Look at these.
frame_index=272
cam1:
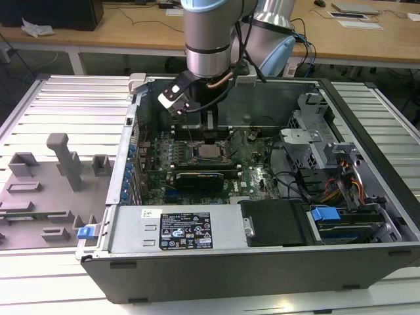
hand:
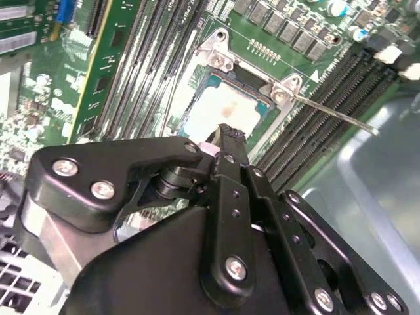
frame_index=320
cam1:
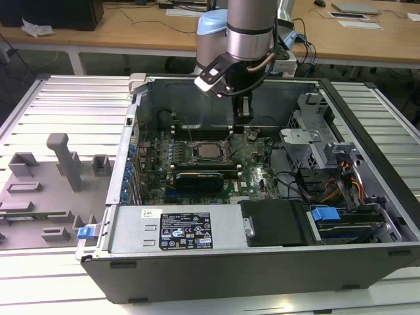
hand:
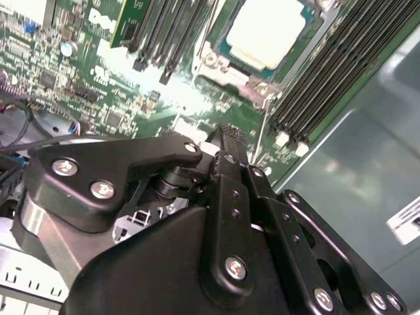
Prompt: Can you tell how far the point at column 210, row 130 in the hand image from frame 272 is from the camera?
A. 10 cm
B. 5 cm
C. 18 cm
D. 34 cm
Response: C

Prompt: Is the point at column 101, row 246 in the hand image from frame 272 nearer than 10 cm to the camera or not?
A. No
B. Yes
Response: B

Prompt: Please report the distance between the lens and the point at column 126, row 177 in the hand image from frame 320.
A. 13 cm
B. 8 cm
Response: B

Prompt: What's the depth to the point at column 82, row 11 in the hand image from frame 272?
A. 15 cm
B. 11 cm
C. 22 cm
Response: A

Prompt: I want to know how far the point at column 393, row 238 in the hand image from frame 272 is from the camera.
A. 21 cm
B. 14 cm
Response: B

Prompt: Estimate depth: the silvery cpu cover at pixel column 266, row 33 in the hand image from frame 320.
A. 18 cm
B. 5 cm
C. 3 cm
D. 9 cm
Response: A

